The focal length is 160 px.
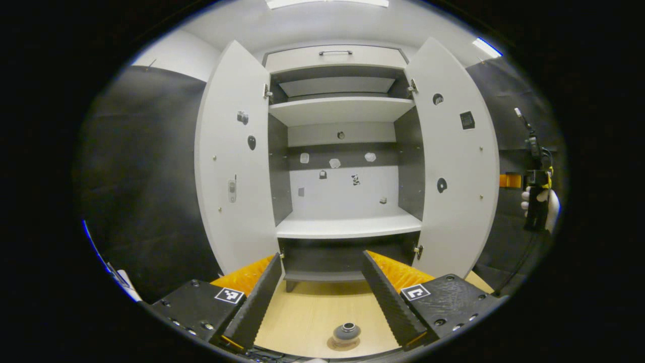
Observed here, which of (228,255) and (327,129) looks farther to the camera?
(327,129)

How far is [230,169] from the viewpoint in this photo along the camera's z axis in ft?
0.855

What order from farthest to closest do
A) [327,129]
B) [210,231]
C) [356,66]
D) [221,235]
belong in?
[327,129] > [356,66] > [221,235] > [210,231]

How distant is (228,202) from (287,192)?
411 mm

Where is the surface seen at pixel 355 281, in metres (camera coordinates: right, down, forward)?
(0.111, 0.373, 0.439)

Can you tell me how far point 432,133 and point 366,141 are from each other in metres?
0.348

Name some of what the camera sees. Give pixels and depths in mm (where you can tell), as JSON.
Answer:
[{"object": "small grey bottle", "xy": [346, 330]}, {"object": "open cabinet", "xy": [347, 151], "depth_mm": 670}]

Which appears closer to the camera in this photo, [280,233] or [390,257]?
[280,233]

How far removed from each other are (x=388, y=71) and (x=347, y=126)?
334 mm

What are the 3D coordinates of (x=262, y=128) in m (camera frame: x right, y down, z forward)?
(-0.160, -0.168, 0.389)

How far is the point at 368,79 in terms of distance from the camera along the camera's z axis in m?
0.491

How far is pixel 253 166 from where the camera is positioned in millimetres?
350

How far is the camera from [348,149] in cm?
66.9

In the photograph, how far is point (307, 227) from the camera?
50.7 cm

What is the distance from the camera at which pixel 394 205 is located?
2.237 ft

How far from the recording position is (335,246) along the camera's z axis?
27.30 inches

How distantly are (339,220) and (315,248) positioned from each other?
24.1 cm

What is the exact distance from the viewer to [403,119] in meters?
0.518
